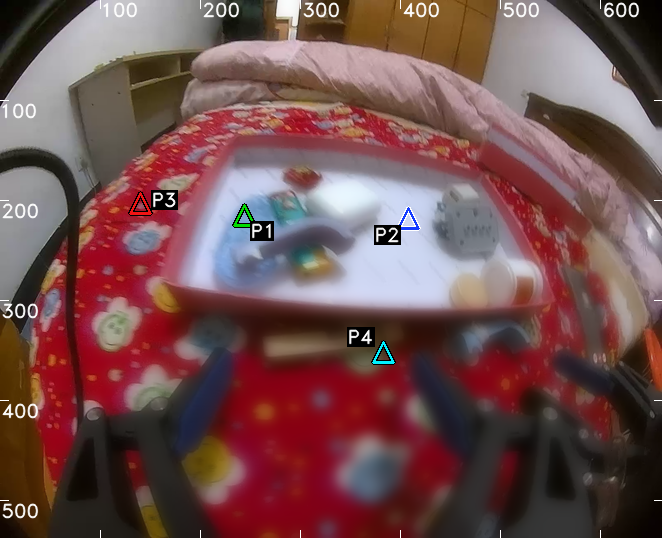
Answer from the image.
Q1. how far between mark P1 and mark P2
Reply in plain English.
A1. ~5.3 inches

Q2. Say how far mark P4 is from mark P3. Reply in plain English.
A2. Straight line: 9.3 inches.

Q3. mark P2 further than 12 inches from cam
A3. no

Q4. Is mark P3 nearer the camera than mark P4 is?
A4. no

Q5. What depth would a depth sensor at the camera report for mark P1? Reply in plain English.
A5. 6.6 inches, roughly.

